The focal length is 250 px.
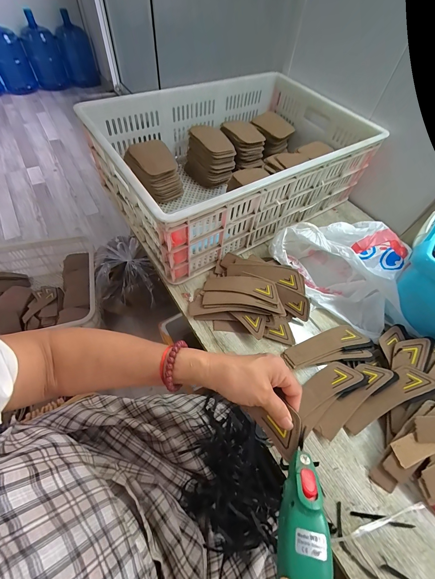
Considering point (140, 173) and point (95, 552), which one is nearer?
point (95, 552)

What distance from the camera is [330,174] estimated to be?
1.931ft

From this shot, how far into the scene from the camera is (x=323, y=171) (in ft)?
1.810

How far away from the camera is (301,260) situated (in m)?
0.603

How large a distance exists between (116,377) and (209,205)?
284 mm

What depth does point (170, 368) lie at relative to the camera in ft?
0.911

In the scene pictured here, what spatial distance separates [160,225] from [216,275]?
7.22 inches

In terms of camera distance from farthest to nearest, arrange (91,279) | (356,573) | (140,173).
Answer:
(91,279) → (140,173) → (356,573)

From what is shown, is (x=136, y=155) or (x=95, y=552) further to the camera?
(x=136, y=155)

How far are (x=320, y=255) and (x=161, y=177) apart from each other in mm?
442

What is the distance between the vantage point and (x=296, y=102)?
773mm

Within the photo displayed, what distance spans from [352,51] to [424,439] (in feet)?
3.520

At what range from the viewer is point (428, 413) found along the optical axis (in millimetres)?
369

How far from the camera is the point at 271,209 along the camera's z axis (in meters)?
0.546

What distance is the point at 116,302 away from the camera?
2.953 ft

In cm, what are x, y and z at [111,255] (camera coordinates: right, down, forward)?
(-40.9, -13.2, 96.3)

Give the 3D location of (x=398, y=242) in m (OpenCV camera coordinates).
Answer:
(0.369, -0.095, 0.506)

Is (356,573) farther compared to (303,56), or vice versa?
(303,56)

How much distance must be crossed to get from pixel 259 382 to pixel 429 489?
1.053 ft

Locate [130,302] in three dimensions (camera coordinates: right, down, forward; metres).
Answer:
(-0.322, 0.049, 0.923)

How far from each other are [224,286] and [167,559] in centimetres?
39.0

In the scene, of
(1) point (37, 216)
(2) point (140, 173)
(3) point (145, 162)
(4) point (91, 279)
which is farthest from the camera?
(1) point (37, 216)

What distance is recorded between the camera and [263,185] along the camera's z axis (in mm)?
447
